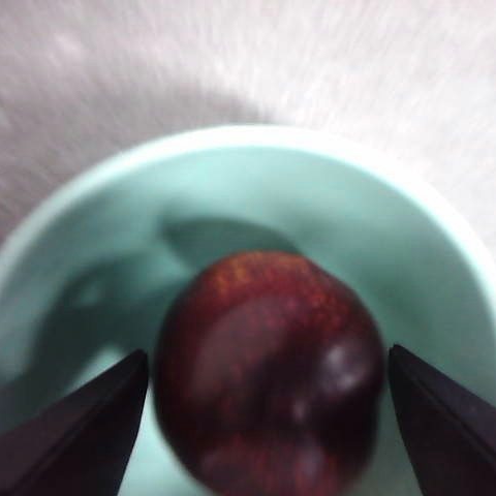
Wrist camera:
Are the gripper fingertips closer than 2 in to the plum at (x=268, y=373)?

Yes.

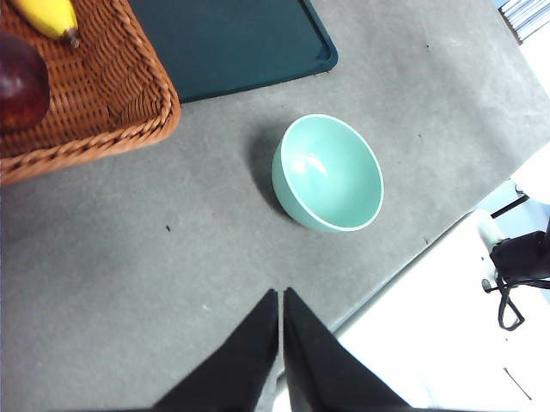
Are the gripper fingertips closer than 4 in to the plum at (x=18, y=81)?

No.

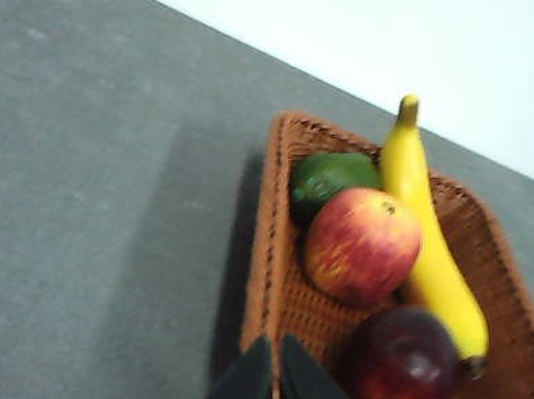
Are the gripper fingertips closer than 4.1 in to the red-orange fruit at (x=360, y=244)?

No.

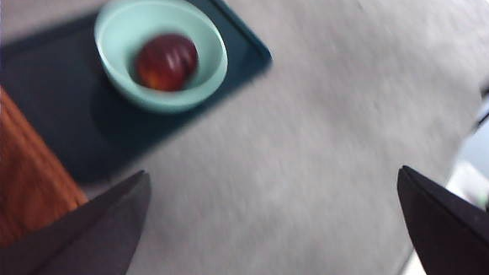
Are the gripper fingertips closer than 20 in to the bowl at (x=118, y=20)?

Yes.

